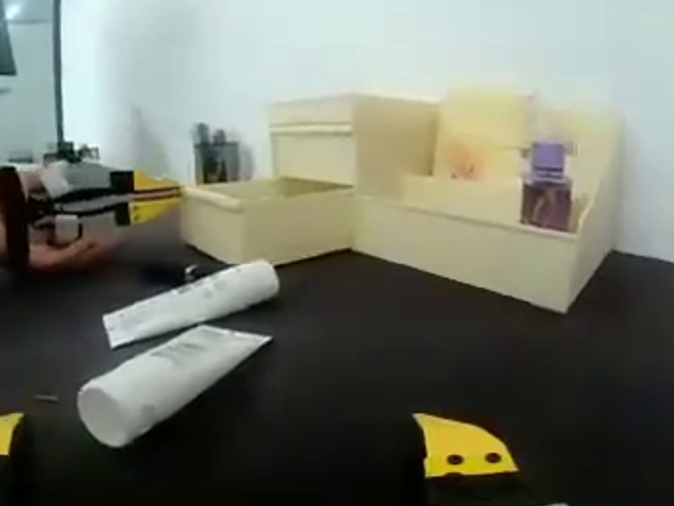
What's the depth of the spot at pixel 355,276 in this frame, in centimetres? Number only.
33.7
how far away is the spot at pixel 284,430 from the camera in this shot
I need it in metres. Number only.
0.157
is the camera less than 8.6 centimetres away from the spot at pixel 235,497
No
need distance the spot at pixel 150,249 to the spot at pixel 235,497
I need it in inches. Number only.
13.1
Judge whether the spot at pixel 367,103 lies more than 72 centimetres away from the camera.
No
